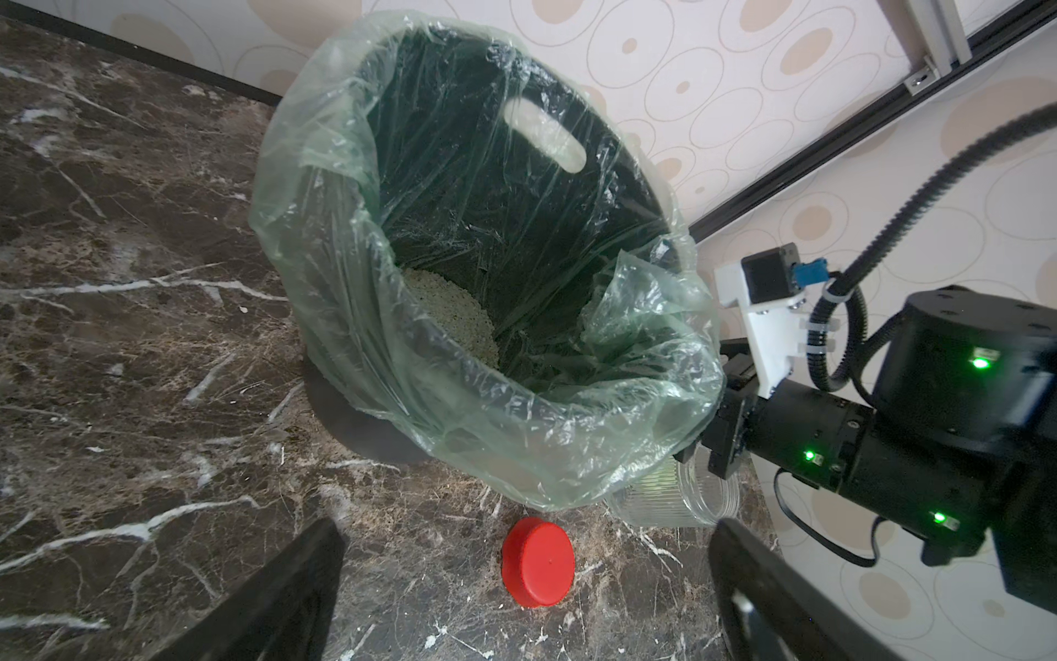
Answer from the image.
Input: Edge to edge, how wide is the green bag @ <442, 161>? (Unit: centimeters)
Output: Probably around 22.1 cm.
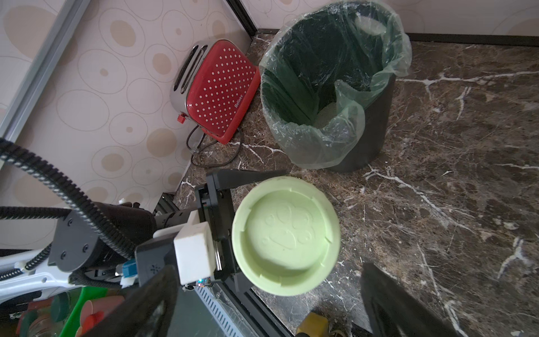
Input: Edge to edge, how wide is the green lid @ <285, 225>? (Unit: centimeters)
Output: Probably around 7.6 cm.
